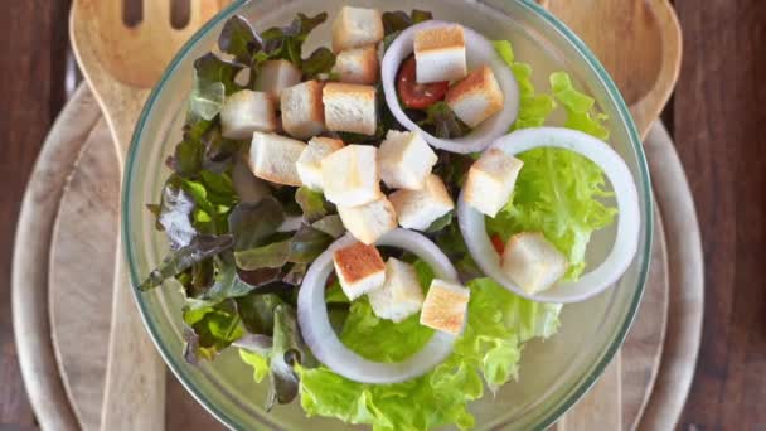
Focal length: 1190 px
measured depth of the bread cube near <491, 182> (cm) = 45.2
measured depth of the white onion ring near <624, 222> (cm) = 48.6
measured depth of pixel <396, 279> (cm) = 46.5
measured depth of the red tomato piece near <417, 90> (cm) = 49.4
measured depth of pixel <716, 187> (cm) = 59.6
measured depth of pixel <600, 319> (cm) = 50.1
